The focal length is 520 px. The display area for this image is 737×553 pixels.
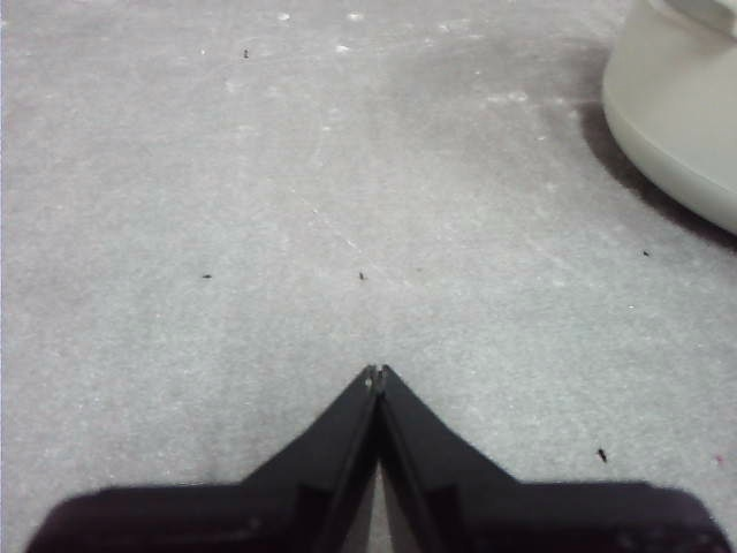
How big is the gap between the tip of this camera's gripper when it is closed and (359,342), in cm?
8.9

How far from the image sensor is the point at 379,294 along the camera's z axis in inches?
9.48

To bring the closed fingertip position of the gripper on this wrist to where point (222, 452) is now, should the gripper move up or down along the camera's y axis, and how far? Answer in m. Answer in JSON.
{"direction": "down", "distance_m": 0.035}

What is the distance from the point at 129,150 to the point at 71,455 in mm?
192

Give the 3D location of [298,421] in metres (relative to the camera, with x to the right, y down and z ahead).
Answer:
(-0.029, 0.054, 0.195)

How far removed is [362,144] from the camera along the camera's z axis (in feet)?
1.074

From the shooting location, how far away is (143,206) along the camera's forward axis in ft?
0.904

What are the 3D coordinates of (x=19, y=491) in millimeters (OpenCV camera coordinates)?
(-119, 71, 173)

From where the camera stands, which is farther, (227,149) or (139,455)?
(227,149)

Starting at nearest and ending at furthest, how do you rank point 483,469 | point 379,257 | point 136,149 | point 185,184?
point 483,469, point 379,257, point 185,184, point 136,149

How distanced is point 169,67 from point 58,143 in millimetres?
111

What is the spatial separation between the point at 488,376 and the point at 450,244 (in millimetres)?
79

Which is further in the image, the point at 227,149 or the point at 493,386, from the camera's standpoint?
the point at 227,149

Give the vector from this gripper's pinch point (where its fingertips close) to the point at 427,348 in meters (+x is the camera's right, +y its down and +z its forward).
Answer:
(0.021, 0.003, 0.088)

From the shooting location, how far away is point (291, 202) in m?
0.284

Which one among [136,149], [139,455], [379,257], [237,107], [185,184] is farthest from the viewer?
[237,107]

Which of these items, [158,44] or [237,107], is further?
[158,44]

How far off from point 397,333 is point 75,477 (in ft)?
0.420

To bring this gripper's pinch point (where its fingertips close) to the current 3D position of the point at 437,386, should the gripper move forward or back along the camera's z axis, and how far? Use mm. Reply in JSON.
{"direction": "forward", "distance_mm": 75}

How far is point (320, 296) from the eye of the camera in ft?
0.780

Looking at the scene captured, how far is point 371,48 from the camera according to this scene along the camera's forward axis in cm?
42.4

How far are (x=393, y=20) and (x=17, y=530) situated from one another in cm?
45.3

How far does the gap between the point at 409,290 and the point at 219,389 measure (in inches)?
3.68

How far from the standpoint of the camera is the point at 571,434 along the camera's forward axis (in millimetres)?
196

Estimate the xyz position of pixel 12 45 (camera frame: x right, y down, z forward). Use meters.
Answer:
(-0.282, -0.179, 0.402)

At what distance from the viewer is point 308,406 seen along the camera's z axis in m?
0.199

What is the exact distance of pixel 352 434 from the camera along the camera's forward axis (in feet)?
0.305
